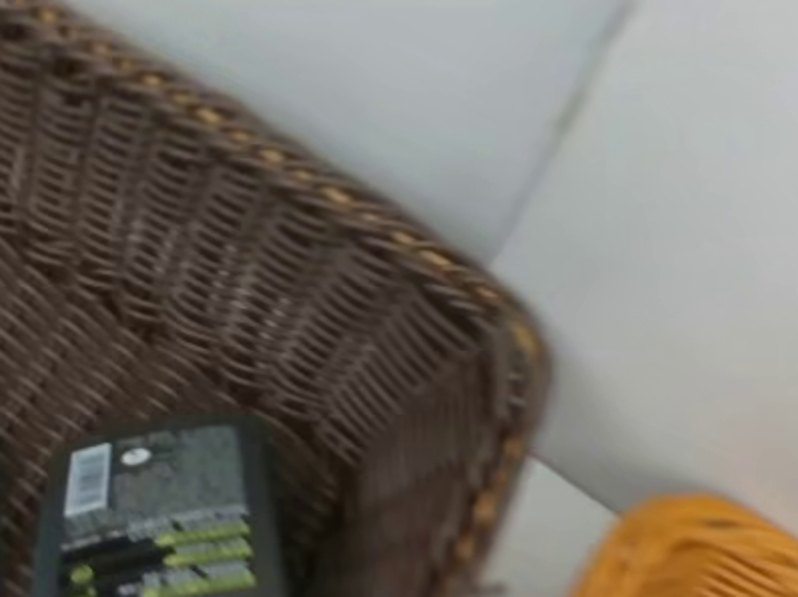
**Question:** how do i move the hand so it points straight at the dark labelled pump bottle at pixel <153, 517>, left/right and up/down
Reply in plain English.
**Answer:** The offset is 6.3 cm left and 15.5 cm down.

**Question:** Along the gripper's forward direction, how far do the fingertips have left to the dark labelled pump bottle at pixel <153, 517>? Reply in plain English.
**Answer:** Around 17.5 cm to go.

